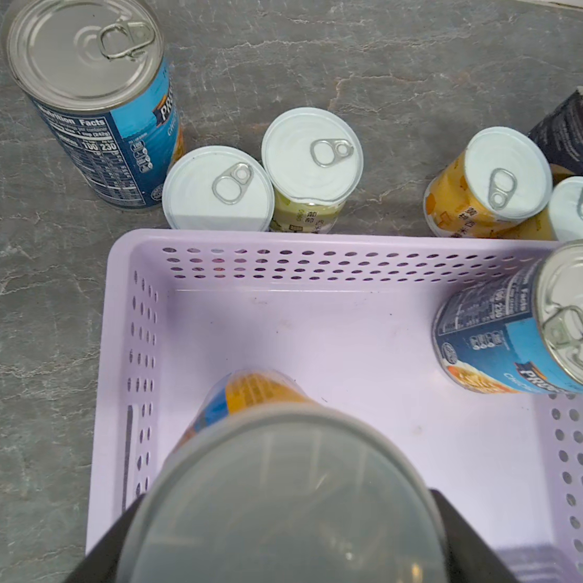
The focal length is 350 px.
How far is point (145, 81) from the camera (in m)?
0.198
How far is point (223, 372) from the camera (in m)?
0.274
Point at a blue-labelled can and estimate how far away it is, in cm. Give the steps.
Position in the image: (82, 48)
Endpoints: (39, 112), (170, 84)
Span in the image = sqrt((170 - 39)**2 + (112 - 84)**2) = 134 px
True span ~ 7.3 cm
Distance from the camera = focal length * true span / span in the image = 350 * 7.3 / 134 = 19.1 cm
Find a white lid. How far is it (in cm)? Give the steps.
Position in the image: (218, 186)
Endpoints: (163, 186), (272, 189)
Span in the image = sqrt((272 - 163)**2 + (189 - 186)**2) = 109 px
True span ~ 7.3 cm
Distance from the camera = focal length * true span / span in the image = 350 * 7.3 / 109 = 23.4 cm
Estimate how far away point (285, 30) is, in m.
0.352
